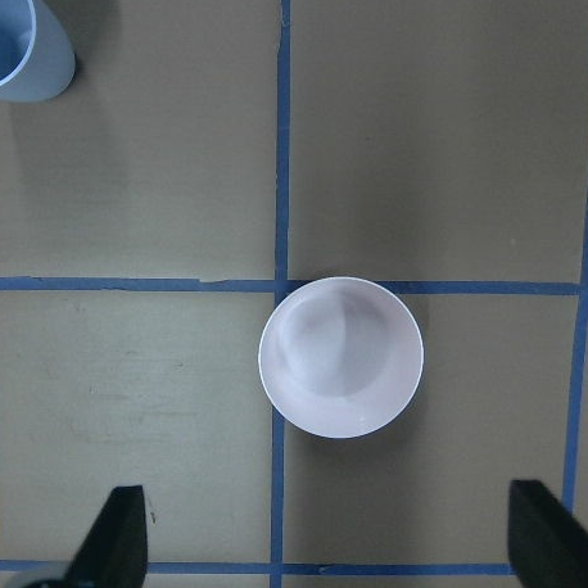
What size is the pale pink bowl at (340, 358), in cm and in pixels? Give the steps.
Actual span ~ 11.9 cm
Edges: (260, 346), (422, 369)
Apparent span = sqrt((422 - 260)**2 + (369 - 346)**2) = 164 px
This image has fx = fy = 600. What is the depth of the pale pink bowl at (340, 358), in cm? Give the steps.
Distance from the camera = focal length * actual span / apparent span = 600 * 11.9 / 164 = 43.5 cm
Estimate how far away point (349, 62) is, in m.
0.44
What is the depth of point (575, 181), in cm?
45.8
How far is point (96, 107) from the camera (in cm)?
44.8
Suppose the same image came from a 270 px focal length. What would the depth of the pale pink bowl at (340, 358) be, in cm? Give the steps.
Distance from the camera = focal length * actual span / apparent span = 270 * 11.9 / 164 = 19.6 cm
